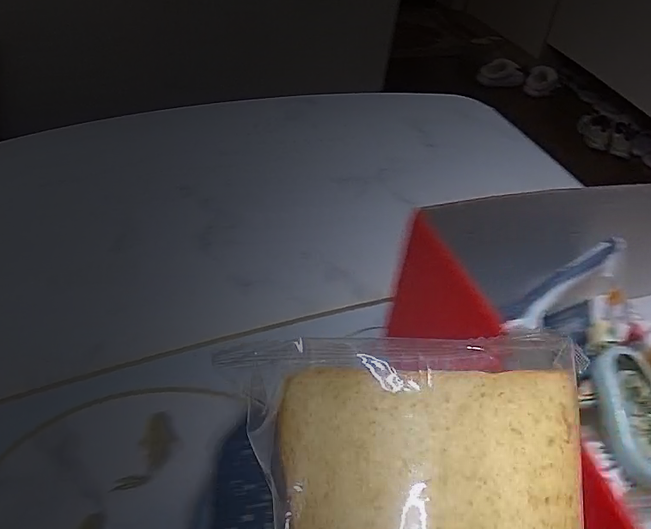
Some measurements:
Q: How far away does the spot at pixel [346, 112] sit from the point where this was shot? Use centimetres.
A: ~62.1 centimetres
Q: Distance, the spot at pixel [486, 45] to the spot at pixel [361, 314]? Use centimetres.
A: ~258.4 centimetres
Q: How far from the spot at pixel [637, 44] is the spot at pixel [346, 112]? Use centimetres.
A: ~199.0 centimetres
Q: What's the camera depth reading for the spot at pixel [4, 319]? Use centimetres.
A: ~38.9 centimetres
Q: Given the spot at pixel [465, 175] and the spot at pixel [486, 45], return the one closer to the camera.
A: the spot at pixel [465, 175]
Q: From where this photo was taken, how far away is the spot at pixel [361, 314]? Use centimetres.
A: ~41.4 centimetres
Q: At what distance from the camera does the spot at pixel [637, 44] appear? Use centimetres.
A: ~211.5 centimetres
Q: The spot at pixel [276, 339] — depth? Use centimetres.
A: ~39.2 centimetres
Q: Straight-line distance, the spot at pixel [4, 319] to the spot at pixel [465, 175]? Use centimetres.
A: ~38.7 centimetres
